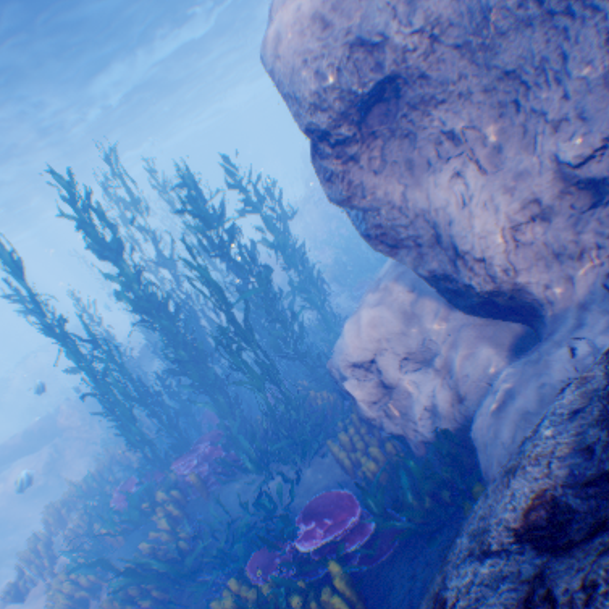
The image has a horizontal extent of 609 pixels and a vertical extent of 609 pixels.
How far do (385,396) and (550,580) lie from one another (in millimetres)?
5495

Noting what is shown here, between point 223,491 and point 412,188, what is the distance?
6.64 metres

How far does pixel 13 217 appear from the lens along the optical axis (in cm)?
4053

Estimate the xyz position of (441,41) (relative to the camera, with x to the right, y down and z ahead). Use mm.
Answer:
(1626, -3117, 6659)

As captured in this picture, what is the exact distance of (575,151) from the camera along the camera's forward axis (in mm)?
5986

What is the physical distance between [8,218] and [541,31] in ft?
140

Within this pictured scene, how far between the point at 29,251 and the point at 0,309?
10979 mm

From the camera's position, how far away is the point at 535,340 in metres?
6.74

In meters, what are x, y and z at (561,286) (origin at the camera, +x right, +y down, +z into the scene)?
(2.95, -0.17, 6.17)

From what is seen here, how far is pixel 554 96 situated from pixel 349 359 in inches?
179

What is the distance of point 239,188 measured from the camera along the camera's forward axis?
43.0 ft

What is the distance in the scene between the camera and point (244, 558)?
27.4ft

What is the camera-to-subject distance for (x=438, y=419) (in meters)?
7.32

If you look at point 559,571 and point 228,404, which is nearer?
point 559,571

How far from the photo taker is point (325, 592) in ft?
19.8

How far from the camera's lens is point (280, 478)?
9537 millimetres

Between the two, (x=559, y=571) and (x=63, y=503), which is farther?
(x=63, y=503)

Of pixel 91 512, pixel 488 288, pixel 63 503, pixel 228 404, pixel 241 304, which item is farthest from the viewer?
pixel 241 304

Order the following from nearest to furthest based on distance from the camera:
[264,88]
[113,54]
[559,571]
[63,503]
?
[559,571]
[63,503]
[113,54]
[264,88]

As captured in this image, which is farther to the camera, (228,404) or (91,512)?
(91,512)

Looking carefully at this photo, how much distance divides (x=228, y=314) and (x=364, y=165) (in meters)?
4.01

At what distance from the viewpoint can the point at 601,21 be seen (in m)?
5.58

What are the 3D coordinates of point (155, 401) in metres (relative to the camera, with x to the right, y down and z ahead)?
(-3.77, 2.49, 12.66)
